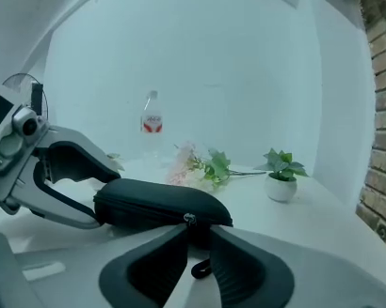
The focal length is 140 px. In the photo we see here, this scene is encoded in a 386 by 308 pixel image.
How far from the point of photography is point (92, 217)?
0.395 feet

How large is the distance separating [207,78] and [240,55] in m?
0.167

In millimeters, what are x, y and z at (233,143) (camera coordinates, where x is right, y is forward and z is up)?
(164, 564, 45)

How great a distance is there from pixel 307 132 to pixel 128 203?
53.7cm

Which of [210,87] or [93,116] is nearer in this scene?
[210,87]

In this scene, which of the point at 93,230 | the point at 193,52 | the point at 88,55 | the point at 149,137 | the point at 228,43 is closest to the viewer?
the point at 93,230

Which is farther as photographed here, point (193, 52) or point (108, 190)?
point (193, 52)

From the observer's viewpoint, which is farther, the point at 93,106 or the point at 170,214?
the point at 93,106

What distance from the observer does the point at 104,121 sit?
0.811 meters

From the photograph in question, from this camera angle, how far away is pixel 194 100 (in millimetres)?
595

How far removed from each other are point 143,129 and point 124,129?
0.457 m

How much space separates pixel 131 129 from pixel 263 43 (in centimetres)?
75.6

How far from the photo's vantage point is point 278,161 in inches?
8.91

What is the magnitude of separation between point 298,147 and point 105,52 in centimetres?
119.7

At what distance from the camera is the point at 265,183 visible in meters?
0.252

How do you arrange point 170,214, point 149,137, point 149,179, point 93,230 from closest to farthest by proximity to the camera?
1. point 170,214
2. point 93,230
3. point 149,179
4. point 149,137

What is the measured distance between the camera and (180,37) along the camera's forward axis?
562 millimetres

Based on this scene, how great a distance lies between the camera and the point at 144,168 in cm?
40.3

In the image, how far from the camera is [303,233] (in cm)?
14.0

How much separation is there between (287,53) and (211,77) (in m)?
0.329

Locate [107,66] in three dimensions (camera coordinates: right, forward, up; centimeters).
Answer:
(-54.5, 73.7, 55.3)

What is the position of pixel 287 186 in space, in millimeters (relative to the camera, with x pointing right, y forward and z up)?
(162, 211, -56)

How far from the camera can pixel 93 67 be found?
2.558 feet
